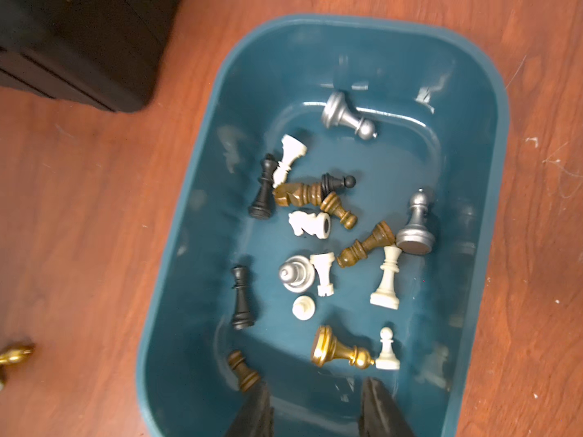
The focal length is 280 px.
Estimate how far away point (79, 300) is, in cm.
23.6
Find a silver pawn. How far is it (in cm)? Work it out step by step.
Position in the image: (337, 114)
Endpoints: (326, 102), (364, 139)
Span in pixels = sqrt((364 - 326)^2 + (139 - 102)^2) = 53 px
Real span ≈ 3.7 cm
Depth = focal length * real span / span in pixels = 280 * 3.7 / 53 = 19.5 cm
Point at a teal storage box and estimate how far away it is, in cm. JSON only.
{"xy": [419, 80], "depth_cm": 17.8}
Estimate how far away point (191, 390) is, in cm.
17.3
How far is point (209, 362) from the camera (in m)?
0.195
